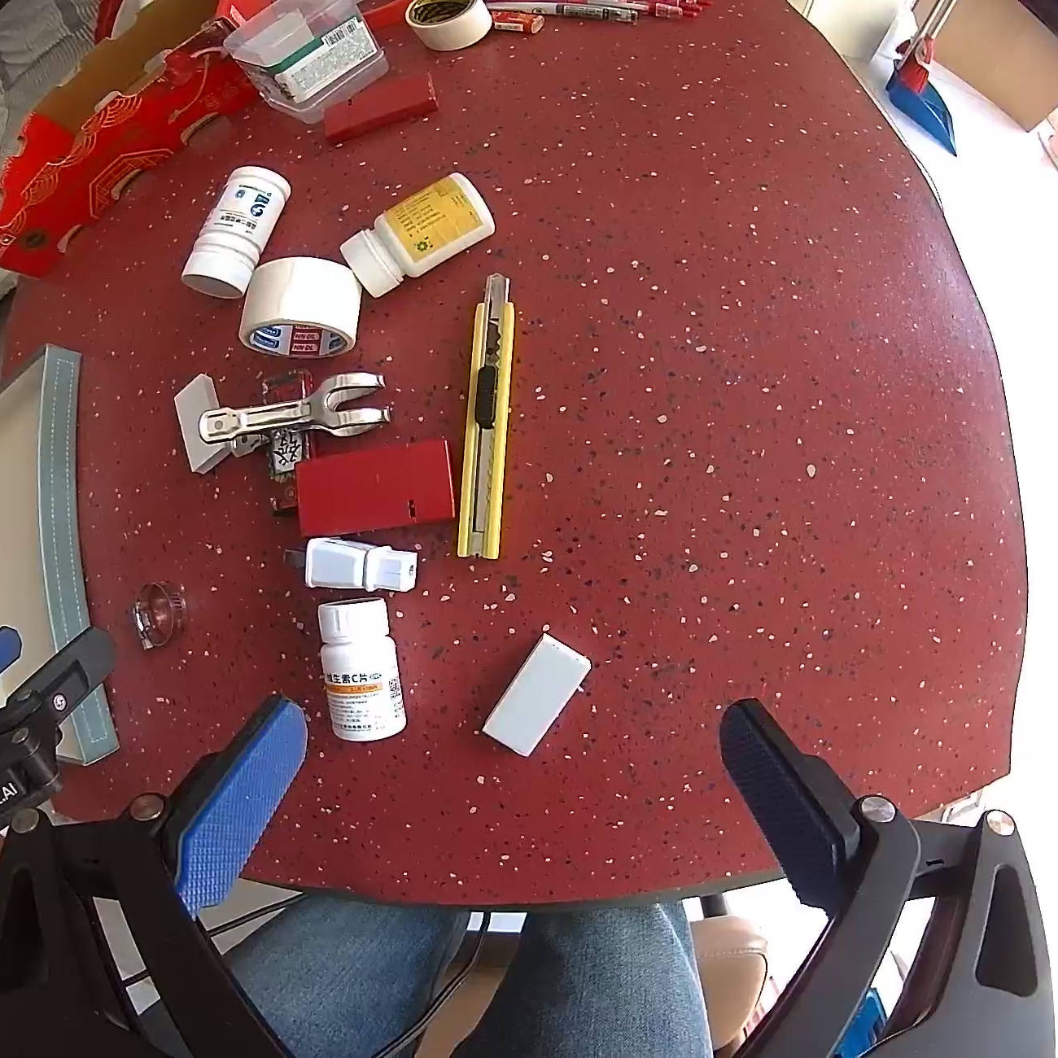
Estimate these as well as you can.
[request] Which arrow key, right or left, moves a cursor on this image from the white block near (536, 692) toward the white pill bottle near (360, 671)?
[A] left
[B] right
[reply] A
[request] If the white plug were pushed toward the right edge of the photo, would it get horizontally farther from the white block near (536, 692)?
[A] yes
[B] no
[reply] B
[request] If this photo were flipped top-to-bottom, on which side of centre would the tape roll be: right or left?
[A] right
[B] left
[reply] B
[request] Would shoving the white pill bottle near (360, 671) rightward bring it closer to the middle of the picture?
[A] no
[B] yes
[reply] B
